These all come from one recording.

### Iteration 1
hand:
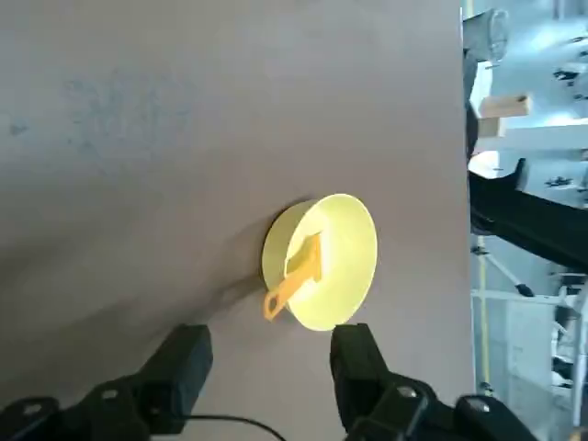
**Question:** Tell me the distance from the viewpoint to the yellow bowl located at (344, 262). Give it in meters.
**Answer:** It's roughly 0.356 metres from the lens.

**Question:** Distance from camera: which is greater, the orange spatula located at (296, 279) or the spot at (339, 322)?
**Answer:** Probably the spot at (339, 322).

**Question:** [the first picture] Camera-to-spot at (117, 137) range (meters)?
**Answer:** Maybe 0.217 metres.

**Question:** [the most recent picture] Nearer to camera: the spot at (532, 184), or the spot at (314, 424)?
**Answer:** The spot at (314, 424).


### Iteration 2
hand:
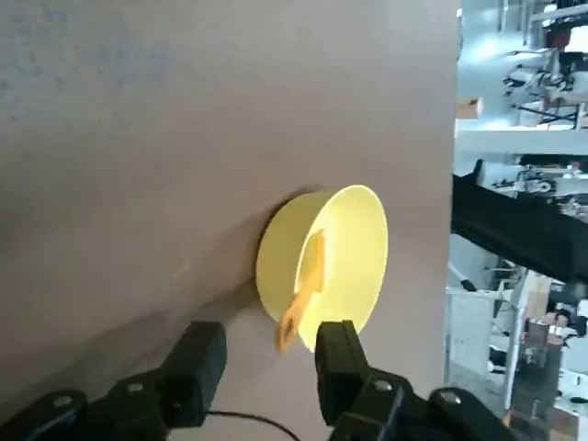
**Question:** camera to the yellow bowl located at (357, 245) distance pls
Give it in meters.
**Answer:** Looks like 0.292 metres.

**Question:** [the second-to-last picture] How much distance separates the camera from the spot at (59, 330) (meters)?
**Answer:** It's 0.207 metres away.

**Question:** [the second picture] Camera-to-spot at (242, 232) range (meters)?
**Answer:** The spot at (242, 232) sits about 0.222 metres away.


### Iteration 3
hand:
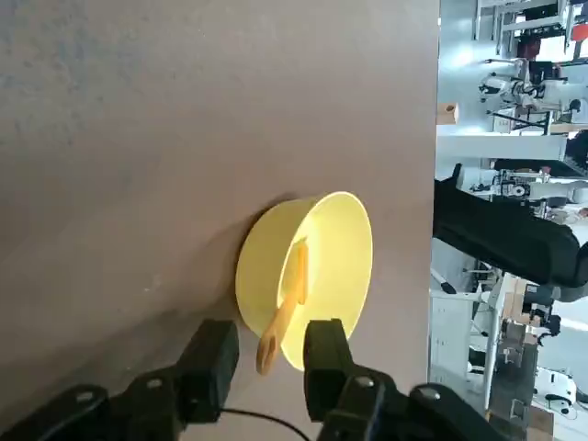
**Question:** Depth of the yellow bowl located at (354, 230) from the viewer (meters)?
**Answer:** Depth: 0.270 metres.

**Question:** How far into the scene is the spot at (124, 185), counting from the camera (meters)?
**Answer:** Looks like 0.158 metres.

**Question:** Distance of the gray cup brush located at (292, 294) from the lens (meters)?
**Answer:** It's roughly 0.216 metres from the lens.


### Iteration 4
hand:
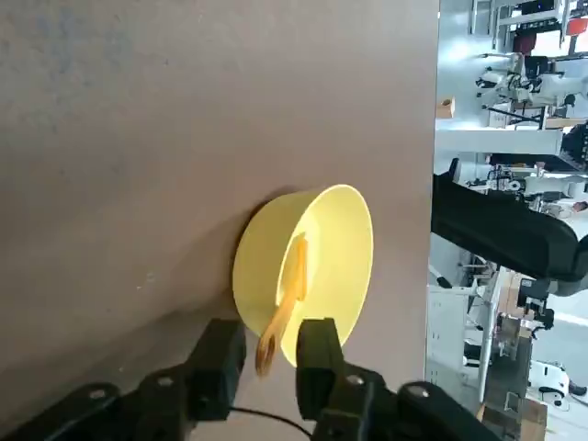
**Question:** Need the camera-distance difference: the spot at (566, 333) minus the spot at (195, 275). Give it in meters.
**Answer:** by 3.715 metres


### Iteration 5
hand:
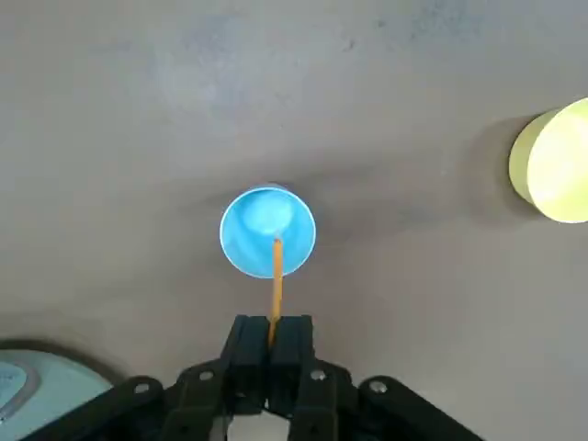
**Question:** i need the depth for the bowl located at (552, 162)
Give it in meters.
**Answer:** About 0.372 metres from the camera.

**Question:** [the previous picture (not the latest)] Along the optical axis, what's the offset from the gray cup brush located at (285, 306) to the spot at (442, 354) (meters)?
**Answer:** 2.336 metres behind.

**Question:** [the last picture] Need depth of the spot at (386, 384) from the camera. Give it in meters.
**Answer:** 0.099 metres or so.

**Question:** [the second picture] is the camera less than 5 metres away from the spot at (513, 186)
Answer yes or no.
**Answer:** Yes.

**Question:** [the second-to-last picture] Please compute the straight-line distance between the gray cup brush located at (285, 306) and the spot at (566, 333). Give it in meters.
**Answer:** Around 4.917 metres.

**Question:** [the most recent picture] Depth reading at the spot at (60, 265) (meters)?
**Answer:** 0.356 metres or so.

